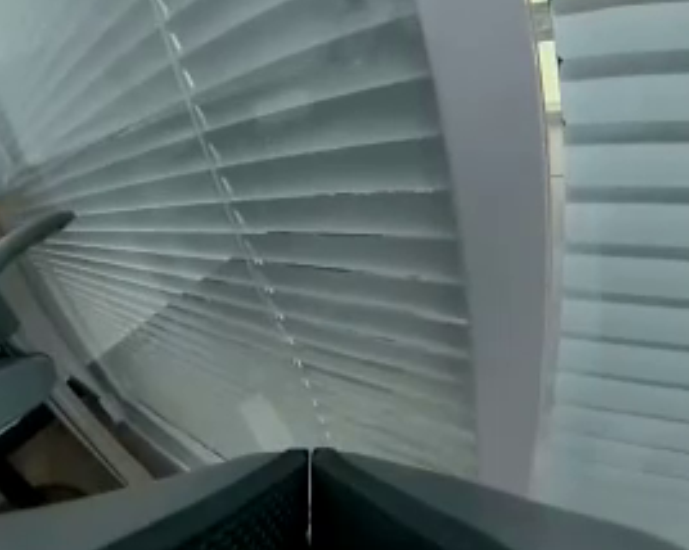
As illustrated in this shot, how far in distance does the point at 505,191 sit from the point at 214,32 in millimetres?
162

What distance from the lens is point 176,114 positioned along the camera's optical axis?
0.225 m

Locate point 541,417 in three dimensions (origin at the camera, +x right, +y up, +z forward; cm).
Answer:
(10.4, -7.5, 18.8)

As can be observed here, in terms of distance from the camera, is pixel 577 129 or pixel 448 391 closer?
pixel 577 129

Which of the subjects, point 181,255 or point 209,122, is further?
point 181,255

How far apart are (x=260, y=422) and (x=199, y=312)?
17.3 centimetres

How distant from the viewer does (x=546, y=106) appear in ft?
0.378

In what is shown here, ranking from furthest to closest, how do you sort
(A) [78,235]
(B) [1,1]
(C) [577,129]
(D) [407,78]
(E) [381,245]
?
(A) [78,235], (B) [1,1], (E) [381,245], (D) [407,78], (C) [577,129]

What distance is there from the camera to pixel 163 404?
77.4cm

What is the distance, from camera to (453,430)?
23.7 cm

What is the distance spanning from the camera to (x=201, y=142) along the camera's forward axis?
8.90 inches

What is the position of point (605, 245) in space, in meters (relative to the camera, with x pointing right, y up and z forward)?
(0.096, 0.011, 0.130)

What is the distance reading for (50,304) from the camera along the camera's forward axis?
2.950 ft

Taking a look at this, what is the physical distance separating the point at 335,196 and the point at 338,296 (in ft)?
0.217

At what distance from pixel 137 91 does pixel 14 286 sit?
1.049 metres

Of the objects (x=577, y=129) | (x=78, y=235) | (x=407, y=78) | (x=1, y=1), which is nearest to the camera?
(x=577, y=129)

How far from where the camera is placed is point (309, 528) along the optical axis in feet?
0.323

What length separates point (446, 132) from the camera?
130 millimetres

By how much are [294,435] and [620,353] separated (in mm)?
341

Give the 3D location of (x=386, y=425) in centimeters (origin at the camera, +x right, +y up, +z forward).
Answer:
(3.2, -11.2, 28.0)

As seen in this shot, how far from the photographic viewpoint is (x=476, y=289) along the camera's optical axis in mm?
158

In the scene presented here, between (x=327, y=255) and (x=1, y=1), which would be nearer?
(x=327, y=255)

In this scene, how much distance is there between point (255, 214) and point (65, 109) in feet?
0.818
